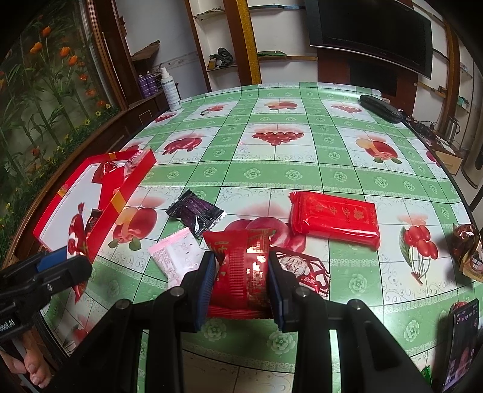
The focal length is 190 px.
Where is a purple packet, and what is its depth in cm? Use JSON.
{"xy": [196, 213], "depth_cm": 21.1}
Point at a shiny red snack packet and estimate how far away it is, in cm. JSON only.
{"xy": [317, 214], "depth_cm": 17.9}
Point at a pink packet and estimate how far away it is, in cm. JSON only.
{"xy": [178, 254], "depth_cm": 17.8}
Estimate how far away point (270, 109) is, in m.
0.420
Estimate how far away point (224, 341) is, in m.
0.130
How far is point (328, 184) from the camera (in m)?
0.226
